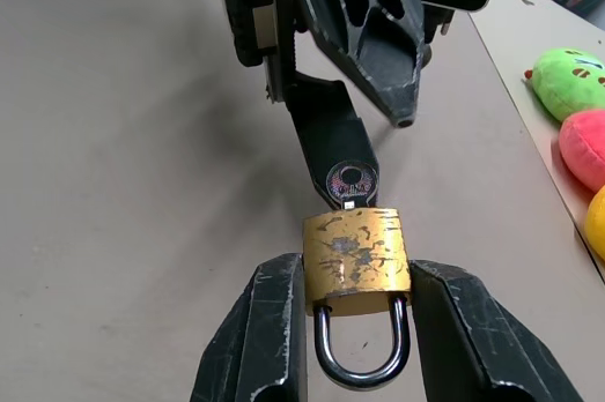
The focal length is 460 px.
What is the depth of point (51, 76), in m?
0.183
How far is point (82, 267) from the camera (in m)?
0.149
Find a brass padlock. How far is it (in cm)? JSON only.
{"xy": [355, 261], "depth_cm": 10.3}
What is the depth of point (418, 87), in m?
0.112
